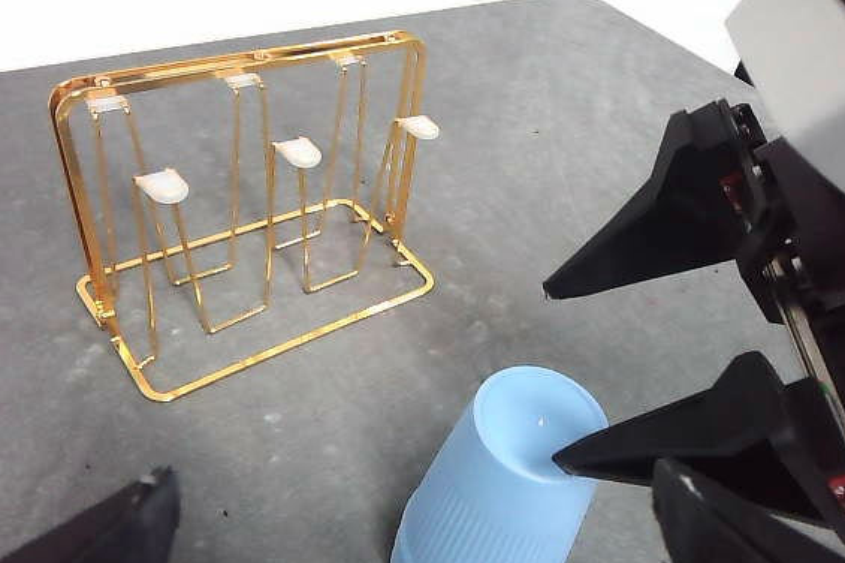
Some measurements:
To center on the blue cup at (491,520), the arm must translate right.
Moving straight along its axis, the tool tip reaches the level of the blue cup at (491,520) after 13.0 centimeters.
